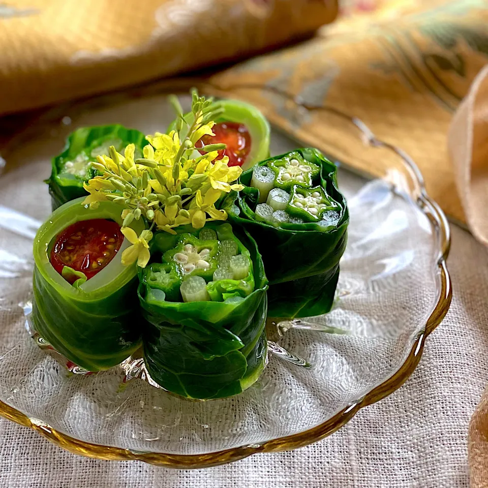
Operator: Please report the distance between the lens and the floral sprig. Give it in millimeters. Digits only.
Robot: 229
Operator: Is the gap between the camera and the yellow flower at pixel column 206, row 208 smaller than 500 millimetres? Yes or no?
Robot: yes
Operator: What's the camera's distance to the vegetable roll filling at pixel column 203, row 268? Give it in millimeters. Digits only.
Robot: 227
